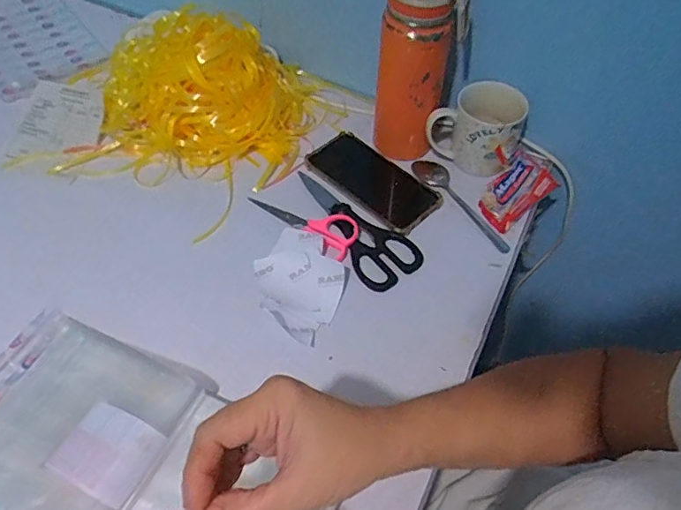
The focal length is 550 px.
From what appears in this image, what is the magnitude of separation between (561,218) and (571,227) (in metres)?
0.03

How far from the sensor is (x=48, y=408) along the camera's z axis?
49.1cm

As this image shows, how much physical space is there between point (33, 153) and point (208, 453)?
554 millimetres

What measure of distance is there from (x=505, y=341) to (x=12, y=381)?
2.703 ft

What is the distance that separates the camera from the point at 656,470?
27.6 cm

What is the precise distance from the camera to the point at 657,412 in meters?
0.37

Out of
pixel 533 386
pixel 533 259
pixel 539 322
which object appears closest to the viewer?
pixel 533 386

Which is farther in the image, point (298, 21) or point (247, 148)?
point (298, 21)

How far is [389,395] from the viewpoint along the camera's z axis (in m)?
0.53

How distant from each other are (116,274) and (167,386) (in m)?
0.17

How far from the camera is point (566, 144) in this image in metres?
0.71

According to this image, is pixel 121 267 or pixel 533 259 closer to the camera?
pixel 121 267

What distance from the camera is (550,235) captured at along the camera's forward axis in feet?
2.77

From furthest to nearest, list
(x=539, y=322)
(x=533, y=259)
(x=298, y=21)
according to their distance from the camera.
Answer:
1. (x=539, y=322)
2. (x=533, y=259)
3. (x=298, y=21)

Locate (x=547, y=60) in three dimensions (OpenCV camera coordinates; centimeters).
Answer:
(21.8, -20.5, 56.5)

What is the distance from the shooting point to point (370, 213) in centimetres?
64.7

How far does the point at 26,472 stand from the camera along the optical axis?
454 millimetres

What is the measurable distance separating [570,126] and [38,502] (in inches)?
26.08

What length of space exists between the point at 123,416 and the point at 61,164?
37.5 cm

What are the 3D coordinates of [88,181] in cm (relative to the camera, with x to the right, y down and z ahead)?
(-30.2, -8.9, 68.3)

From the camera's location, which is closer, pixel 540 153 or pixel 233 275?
pixel 233 275

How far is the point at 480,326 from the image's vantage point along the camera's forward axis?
1.878 ft

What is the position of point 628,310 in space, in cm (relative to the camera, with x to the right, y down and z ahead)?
(49.6, 9.5, 91.6)
